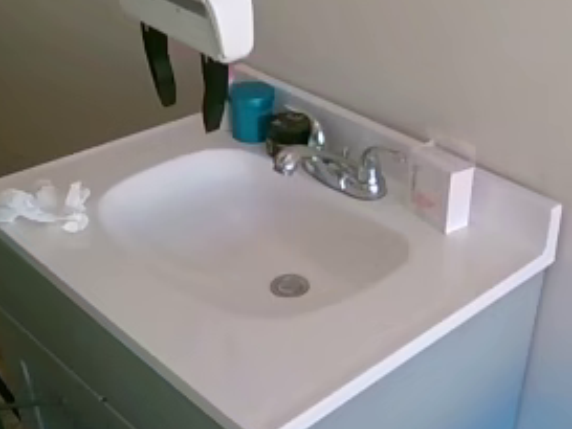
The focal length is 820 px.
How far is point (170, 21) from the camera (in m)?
0.848
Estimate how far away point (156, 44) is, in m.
0.903
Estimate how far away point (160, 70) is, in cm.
92.1
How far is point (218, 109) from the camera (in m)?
0.890
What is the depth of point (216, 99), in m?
0.878
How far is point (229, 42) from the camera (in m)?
0.799
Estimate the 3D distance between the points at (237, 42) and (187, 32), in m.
0.065
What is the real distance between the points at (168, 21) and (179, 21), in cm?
2.0
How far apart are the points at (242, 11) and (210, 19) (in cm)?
3.2
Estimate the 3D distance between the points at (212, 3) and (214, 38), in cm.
3.8
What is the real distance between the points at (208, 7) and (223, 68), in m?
0.086
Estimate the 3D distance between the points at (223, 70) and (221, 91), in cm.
2.5
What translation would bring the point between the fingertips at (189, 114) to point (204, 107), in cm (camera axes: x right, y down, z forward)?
2.7, 0.3, -4.7
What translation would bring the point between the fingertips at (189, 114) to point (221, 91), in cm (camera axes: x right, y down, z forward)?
4.6, -1.3, -5.4
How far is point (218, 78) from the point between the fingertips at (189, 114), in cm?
8.4
